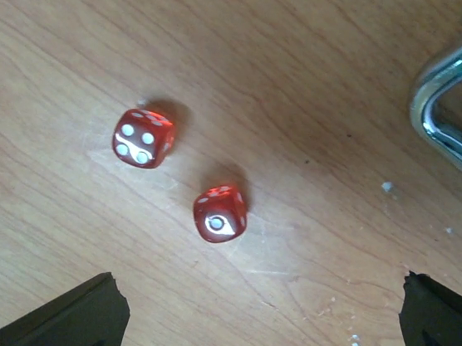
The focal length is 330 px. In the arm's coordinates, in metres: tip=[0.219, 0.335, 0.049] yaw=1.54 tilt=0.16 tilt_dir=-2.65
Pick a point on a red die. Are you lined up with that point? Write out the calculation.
Red die: at (219, 209)
Where the gripper would land: (269, 231)
Error right in the picture ≈ -0.015 m
Error up in the picture ≈ 0.016 m
Picture right, in the arm's axes = (cos(yaw), sin(yaw)) = (cos(1.54), sin(1.54)) = (0.031, 1.000)
Picture up, in the arm's axes = (-sin(yaw), cos(yaw)) = (-1.000, 0.031)
Move = error right * picture right + error up * picture up = -0.015 * (0.031, 1.000) + 0.016 * (-1.000, 0.031) = (-0.016, -0.015) m
Target = tip + move = (0.219, 0.335) + (-0.016, -0.015) = (0.203, 0.320) m
Length of the move = sqrt((-0.016)^2 + (-0.015)^2) = 0.022 m
Lined up (within 0.02 m)? 0.022 >= 0.02, so no
